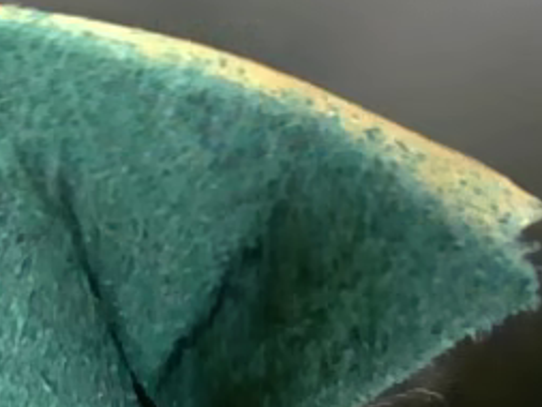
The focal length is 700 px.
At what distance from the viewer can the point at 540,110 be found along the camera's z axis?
110mm

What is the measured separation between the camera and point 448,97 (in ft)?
0.35

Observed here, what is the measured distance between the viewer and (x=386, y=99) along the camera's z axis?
0.341ft

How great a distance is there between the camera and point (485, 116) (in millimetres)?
108

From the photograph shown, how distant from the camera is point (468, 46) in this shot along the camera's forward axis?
0.11 meters

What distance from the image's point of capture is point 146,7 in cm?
9.4

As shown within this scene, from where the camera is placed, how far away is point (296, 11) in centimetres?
9.9

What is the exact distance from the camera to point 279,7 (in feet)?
0.32

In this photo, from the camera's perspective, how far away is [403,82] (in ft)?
0.34
